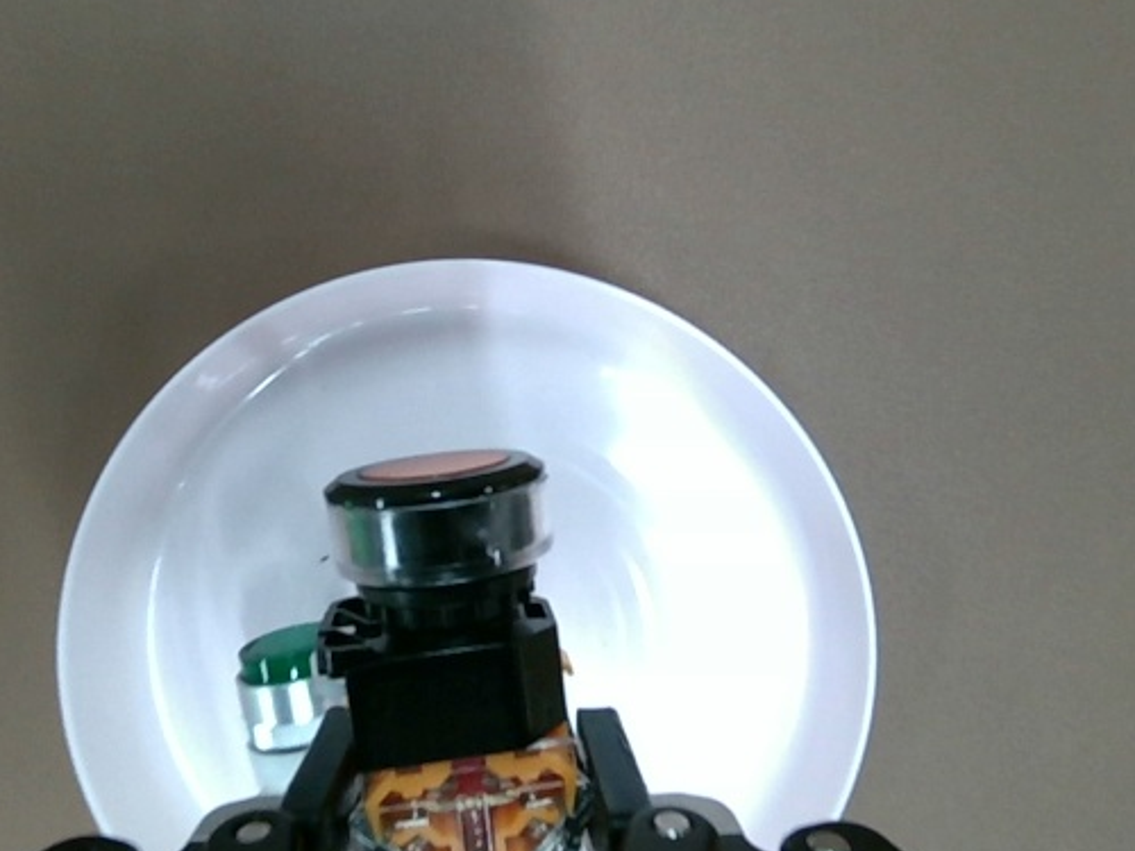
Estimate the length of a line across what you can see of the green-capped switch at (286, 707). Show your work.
True span ≈ 2.6 cm
Opposite edges: (272, 631), (295, 749)
Apparent span = √((295 - 272)² + (749 - 631)²) = 120 px
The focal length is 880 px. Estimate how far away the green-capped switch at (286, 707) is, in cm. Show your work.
Depth = focal length · true span / apparent span = 880 · 2.6 / 120 = 19.1 cm
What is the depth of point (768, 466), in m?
0.203
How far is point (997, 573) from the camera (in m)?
0.215
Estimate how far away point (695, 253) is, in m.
0.205
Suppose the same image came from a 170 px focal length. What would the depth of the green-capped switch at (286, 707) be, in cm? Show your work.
Depth = focal length · true span / apparent span = 170 · 2.6 / 120 = 3.7 cm
